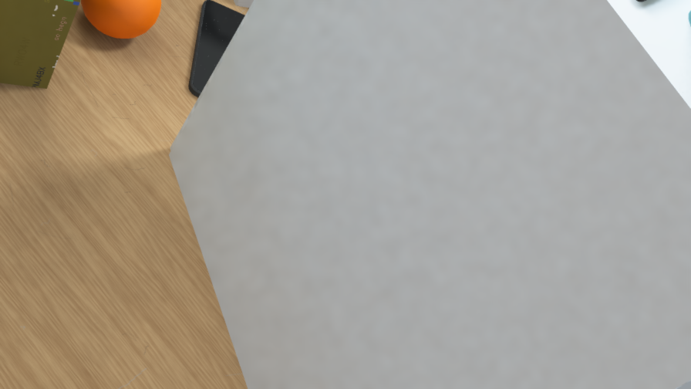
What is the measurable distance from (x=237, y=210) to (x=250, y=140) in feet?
0.182

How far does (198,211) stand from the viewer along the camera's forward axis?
24.90 inches

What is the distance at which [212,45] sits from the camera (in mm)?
789

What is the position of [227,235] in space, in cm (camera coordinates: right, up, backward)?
(-9.1, -3.1, -59.6)

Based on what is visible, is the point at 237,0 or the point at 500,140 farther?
the point at 237,0

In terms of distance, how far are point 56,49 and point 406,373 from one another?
388mm

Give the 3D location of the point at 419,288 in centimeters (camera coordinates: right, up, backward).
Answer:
(4.1, -5.2, -43.0)

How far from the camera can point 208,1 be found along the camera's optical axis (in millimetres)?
833

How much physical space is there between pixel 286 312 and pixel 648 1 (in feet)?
0.992

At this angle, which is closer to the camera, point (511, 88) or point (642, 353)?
point (642, 353)

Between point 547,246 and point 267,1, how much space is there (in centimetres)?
29.2

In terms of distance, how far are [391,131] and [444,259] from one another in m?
0.083

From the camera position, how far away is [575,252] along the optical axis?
1.152ft

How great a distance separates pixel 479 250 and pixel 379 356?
0.338 feet

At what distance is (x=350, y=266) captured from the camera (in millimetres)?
478

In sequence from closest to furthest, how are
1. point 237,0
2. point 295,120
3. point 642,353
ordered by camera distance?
point 642,353 < point 295,120 < point 237,0

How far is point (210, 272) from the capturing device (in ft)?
2.024

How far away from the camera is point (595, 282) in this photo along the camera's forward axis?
34.3cm

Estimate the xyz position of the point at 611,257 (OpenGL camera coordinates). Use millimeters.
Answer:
(116, -27, -337)

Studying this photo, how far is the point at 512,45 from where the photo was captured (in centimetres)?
38.0

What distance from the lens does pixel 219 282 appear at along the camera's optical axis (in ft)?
1.986

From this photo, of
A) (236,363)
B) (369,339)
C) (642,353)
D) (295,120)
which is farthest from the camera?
(236,363)
